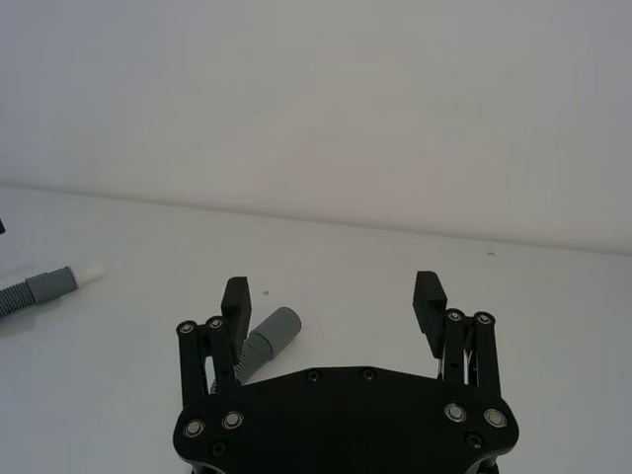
For the surface at <233, 182> versus the surface at <414, 441>, the deeper object is the surface at <233, 182>.
The Euclidean distance from the surface at <276, 402> to the surface at <359, 166> measures 44.2cm.
In camera coordinates, the surface at <470, 414> has a depth of 10.8cm.
Measured from the camera, the surface at <301, 95> is 48.5cm away.
From the viewpoint of this photo, the surface at <359, 166> is 52.6cm away.
Taking depth into account, the surface at <301, 95> and the surface at <470, 414> are 44.4cm apart.
